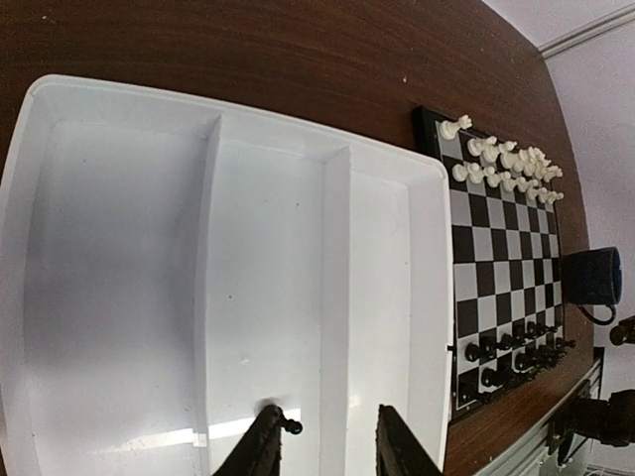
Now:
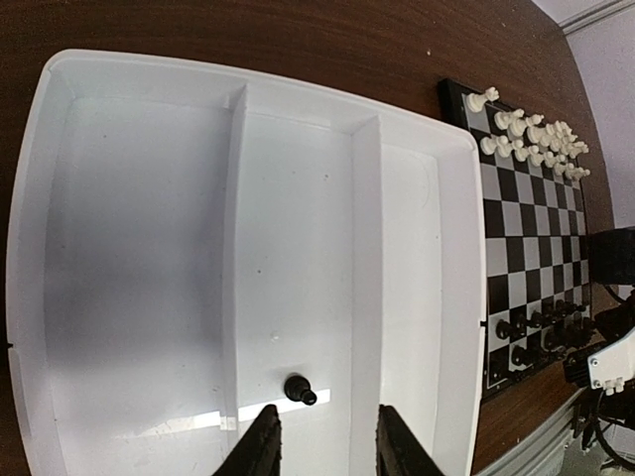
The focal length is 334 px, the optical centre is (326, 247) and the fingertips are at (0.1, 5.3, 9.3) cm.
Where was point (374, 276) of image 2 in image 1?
[341, 303]
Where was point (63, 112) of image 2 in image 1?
[45, 135]
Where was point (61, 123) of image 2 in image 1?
[42, 145]
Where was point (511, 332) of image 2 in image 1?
[480, 355]
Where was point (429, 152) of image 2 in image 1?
[399, 180]
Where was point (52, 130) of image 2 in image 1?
[33, 153]
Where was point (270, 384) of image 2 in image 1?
[240, 405]
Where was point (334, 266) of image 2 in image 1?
[303, 292]
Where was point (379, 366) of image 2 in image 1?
[346, 389]
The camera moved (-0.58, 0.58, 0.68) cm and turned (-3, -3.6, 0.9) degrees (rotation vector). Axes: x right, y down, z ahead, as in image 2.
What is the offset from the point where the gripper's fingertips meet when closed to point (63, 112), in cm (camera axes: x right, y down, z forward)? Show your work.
In image 1: (45, 135)
Lens distortion: too large to triangulate
Depth ≈ 13.1 cm
Right of the camera ≈ -14.1 cm
Down from the camera ≈ -7.2 cm
Offset = (right, down, depth) - fingertips = (-14.1, -7.2, 13.1) - (0.1, 5.3, 9.3) = (-14.2, -12.5, 3.8) cm
Is that point where the fingertips would close? no
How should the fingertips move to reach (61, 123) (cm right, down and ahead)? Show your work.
In image 1: (42, 145)
Lens distortion: too large to triangulate
Depth ≈ 13.1 cm
Right of the camera ≈ -14.1 cm
Down from the camera ≈ -6.6 cm
Offset = (right, down, depth) - fingertips = (-14.1, -6.6, 13.1) - (0.1, 5.3, 9.3) = (-14.2, -11.9, 3.8) cm
Is that point where the fingertips would close? no
